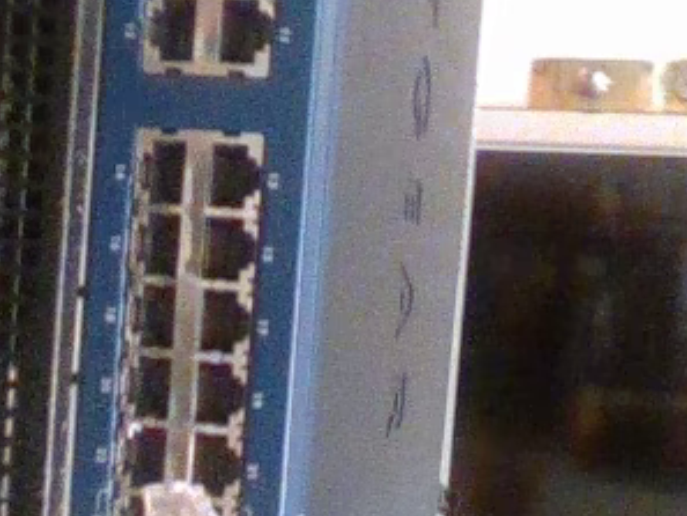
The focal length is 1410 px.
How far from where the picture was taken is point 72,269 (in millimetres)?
274

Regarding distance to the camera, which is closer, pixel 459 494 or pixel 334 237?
pixel 334 237

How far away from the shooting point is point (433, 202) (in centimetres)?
41.9

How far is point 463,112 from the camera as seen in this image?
45.9 centimetres

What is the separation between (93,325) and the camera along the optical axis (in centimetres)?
27.6

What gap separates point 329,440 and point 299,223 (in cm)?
5.8

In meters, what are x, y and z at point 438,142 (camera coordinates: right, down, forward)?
(0.027, -0.033, 0.414)

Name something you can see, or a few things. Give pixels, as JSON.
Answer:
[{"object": "pale cabinet", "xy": [683, 3]}]

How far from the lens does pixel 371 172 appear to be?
324 millimetres

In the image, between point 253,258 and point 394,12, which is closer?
point 253,258

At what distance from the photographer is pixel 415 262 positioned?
1.298 ft

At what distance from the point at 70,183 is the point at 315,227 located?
48 millimetres

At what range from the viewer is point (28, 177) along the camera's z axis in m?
0.27

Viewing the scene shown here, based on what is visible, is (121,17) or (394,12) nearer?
(121,17)

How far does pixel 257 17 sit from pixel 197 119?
0.073ft

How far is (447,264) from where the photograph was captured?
1.494 feet

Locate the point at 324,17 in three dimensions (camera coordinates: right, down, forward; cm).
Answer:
(-0.4, -4.5, 27.1)

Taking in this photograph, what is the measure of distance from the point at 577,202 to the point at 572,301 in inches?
2.48
